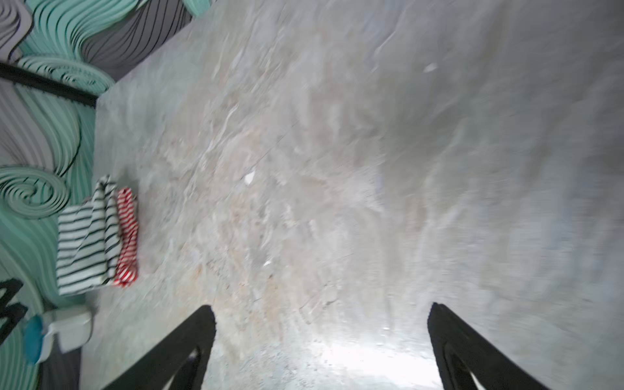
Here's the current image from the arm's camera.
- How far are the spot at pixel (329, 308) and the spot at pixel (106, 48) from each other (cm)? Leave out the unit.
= 69.0
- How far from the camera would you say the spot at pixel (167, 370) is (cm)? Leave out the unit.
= 6.6
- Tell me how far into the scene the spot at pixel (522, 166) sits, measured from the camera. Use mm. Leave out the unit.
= 175
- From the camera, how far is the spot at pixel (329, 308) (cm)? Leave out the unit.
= 24.0
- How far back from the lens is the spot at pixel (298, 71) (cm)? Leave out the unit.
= 28.9
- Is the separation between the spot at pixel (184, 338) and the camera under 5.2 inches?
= Yes.
